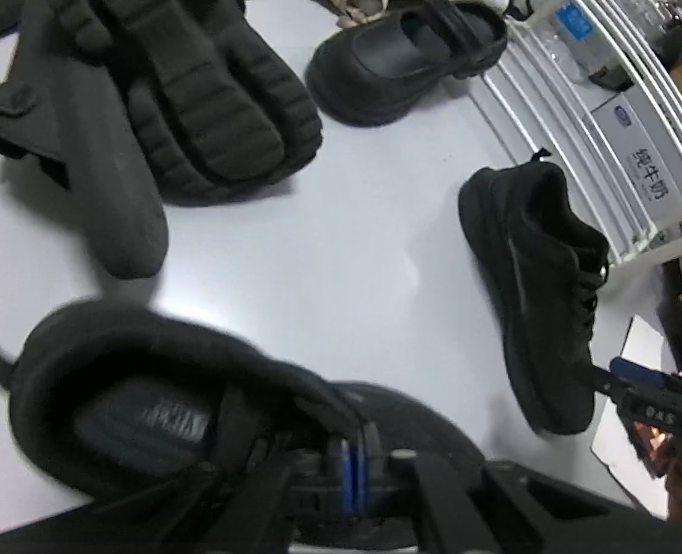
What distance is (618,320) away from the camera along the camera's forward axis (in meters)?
0.552

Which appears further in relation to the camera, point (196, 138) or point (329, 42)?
point (329, 42)

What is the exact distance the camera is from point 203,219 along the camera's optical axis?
1.121 ft

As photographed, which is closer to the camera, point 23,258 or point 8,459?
point 8,459

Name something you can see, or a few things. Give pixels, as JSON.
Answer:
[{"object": "black sneaker", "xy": [141, 402]}]

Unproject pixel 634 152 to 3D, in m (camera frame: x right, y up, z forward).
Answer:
(0.499, 0.229, 0.626)

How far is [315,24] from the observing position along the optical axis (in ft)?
1.553

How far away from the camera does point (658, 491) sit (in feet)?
1.595

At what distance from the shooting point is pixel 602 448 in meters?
0.457

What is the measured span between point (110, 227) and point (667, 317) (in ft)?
2.695

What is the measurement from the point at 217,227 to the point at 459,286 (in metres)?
0.237

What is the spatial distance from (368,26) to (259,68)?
0.667 feet

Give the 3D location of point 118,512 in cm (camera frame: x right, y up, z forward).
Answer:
(-4.3, -4.4, 6.8)

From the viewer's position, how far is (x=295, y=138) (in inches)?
12.23

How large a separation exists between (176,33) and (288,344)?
237 mm

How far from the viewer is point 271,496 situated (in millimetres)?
79

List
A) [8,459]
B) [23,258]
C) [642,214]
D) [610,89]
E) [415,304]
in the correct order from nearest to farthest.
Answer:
[8,459], [23,258], [415,304], [642,214], [610,89]

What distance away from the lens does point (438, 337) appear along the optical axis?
1.313ft
